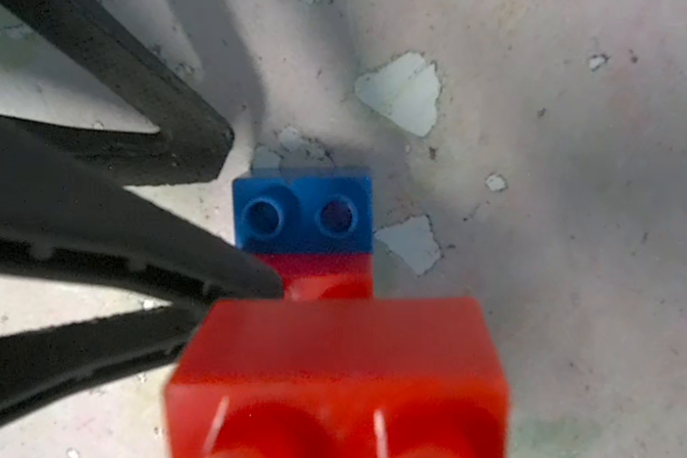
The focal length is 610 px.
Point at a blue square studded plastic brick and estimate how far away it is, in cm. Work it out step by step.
Location: (294, 209)
Opposite edges: (233, 211), (372, 211)
Apparent span = 372 - 233 = 139 px
True span ~ 3.1 cm
Depth = focal length * true span / apparent span = 610 * 3.1 / 139 = 13.6 cm
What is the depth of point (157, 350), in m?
0.112
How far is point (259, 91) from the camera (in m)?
0.151
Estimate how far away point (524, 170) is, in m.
0.153
